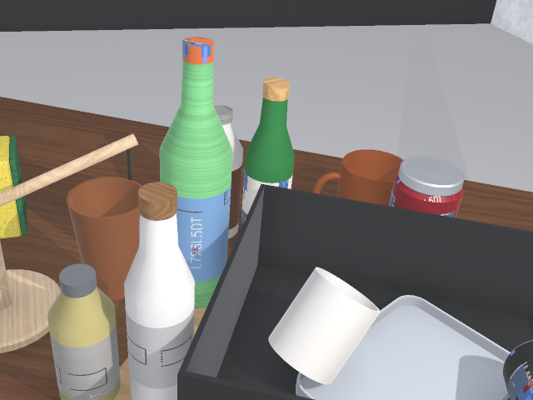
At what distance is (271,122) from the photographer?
699 millimetres

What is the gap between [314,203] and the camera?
0.706m

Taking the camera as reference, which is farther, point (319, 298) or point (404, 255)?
point (404, 255)

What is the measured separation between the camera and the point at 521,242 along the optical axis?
67.5cm

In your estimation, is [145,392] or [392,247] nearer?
[145,392]

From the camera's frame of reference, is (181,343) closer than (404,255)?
Yes

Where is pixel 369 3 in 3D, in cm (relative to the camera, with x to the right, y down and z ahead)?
(71.2, -135.8, 418.6)

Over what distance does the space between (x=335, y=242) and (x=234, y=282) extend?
0.163 meters

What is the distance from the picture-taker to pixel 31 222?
0.816 m

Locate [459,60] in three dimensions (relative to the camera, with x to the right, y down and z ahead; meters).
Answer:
(1.202, -0.870, 3.768)

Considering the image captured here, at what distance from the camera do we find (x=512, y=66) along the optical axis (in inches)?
147.72

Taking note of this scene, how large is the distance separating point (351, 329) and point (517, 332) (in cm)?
25.4

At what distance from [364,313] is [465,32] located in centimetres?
420.0

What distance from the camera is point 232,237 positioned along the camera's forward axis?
0.822 m

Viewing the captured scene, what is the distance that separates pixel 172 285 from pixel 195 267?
169 millimetres

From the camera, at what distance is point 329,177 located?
2.668ft

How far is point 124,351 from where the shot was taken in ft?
2.084
